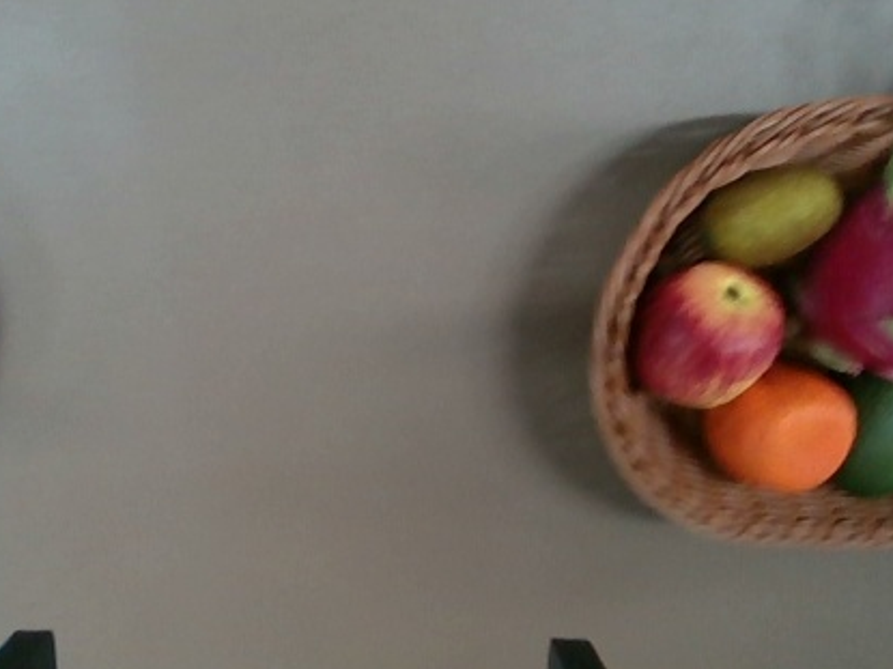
the apple at (709, 323) physical width	69 millimeters.
